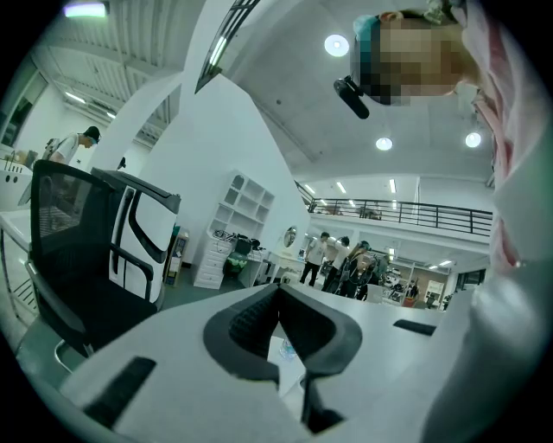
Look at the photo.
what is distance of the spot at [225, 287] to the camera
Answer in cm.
Roughly 187.5 centimeters.
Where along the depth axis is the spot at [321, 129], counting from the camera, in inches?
It's 185.3 inches away.
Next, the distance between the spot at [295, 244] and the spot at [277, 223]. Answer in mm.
960 millimeters or so.
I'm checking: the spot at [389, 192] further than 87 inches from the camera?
Yes.
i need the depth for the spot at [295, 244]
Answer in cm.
353.2 centimeters, roughly.
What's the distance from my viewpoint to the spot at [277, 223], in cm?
Estimated at 297.1 centimeters.
